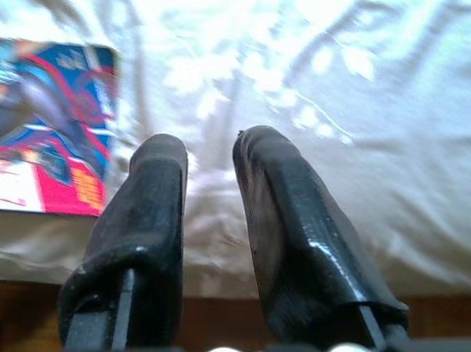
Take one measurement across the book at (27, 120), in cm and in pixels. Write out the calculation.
Real size ≈ 15.8 cm
Edges: (21, 211), (33, 41)
Size in the image = √((33 − 21)² + (211 − 41)²) = 170 px
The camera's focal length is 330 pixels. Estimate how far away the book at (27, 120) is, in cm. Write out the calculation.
Distance = focal length × real size / size in the image = 330 × 15.8 / 170 = 30.7 cm
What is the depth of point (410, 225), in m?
0.32
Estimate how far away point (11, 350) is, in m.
0.84
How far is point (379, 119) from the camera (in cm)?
32.2
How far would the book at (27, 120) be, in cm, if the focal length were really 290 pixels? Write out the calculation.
Distance = focal length × real size / size in the image = 290 × 15.8 / 170 = 27.0 cm
